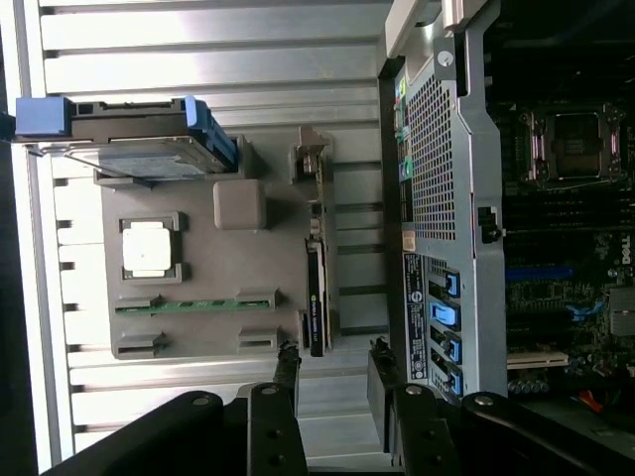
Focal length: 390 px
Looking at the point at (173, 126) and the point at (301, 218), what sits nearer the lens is the point at (173, 126).
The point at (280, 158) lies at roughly 36.9 cm from the camera.
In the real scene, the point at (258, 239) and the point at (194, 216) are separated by 6.3 cm, point to point.
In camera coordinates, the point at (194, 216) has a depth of 36.6 cm.
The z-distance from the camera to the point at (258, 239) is 37.0 cm.
